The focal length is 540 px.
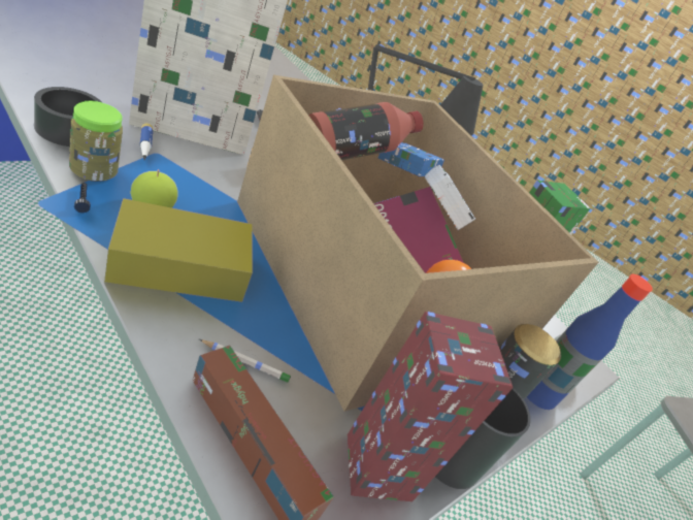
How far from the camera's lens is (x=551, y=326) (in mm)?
925

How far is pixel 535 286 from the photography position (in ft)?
2.087

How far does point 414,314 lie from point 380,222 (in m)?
0.101

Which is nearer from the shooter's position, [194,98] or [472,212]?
[472,212]

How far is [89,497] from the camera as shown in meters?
1.323

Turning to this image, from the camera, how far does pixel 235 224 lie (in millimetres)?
742

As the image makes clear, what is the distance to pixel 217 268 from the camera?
67.0 centimetres

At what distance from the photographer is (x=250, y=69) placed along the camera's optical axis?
88.6 centimetres

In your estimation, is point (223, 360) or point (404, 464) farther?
point (223, 360)

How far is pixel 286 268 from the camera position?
74.5cm

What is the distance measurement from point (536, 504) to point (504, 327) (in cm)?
135.2

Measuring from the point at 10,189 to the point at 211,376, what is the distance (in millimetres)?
1820

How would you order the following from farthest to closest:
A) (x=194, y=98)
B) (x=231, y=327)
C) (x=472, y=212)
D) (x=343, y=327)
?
(x=194, y=98) → (x=472, y=212) → (x=231, y=327) → (x=343, y=327)

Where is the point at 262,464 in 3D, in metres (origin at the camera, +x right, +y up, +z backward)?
(-0.080, -0.196, -0.521)

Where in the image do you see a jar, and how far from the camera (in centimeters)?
[95, 141], 74.5 centimeters

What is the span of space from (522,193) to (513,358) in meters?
0.241

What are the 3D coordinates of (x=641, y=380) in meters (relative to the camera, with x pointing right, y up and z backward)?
(1.399, -0.569, -2.480)

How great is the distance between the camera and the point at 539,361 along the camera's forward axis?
0.645 metres

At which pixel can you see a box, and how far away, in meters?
(449,197), 0.726 meters
